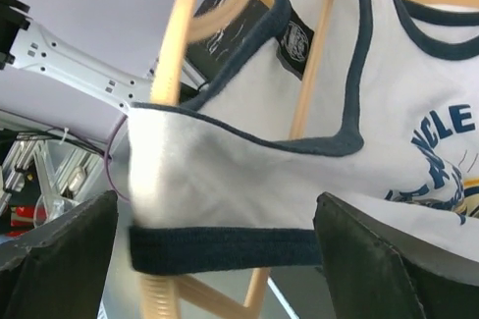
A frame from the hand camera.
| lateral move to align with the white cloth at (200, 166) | 4 millimeters left |
